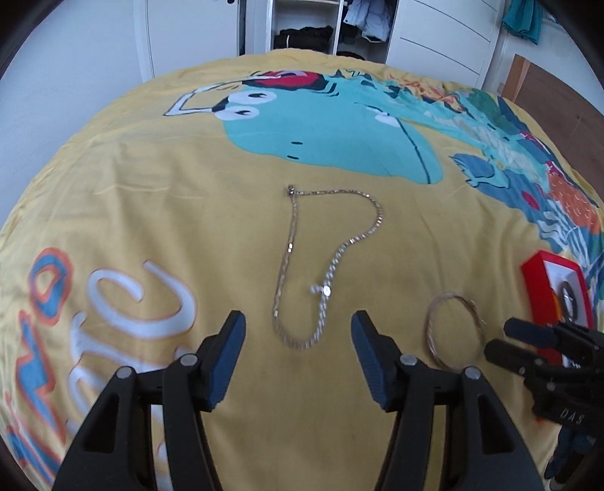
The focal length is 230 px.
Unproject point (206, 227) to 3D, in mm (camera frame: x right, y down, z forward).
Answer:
(-77, -22, 182)

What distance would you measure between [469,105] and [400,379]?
1024 mm

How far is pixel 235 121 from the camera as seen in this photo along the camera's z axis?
287 millimetres

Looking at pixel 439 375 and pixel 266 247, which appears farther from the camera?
pixel 266 247

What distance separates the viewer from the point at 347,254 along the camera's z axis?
7.08 inches

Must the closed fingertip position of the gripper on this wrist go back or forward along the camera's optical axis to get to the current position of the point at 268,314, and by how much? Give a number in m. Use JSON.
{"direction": "forward", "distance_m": 0.022}

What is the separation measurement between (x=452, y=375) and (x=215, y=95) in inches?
20.43

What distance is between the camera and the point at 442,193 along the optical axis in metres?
0.24

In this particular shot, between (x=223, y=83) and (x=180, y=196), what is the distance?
1.384 feet

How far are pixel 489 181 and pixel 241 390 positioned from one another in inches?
17.18

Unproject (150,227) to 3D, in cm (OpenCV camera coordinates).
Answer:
(-13.0, -2.3, 17.3)

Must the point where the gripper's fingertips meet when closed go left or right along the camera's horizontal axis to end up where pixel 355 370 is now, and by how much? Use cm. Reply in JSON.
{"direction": "right", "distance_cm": 3.7}

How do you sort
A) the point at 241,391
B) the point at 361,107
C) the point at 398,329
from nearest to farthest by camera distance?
the point at 241,391 → the point at 398,329 → the point at 361,107

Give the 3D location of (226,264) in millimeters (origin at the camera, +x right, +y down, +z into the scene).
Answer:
(-54, 8, 168)

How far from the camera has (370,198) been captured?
21.2 centimetres

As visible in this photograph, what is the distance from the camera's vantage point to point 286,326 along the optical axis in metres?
0.15

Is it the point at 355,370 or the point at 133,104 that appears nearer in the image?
the point at 355,370

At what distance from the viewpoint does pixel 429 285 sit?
0.17m

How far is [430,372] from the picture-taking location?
0.07m

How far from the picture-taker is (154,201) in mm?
190

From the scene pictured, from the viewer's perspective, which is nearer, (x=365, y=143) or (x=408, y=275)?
(x=408, y=275)

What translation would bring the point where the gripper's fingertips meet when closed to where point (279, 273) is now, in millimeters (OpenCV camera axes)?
(-14, -21, 38)

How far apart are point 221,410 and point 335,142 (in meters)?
0.30

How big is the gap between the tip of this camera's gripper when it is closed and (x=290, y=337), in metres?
0.03

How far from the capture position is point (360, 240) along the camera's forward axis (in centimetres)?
18.7

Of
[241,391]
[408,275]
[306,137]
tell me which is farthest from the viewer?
[306,137]

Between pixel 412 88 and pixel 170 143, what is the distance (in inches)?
28.36
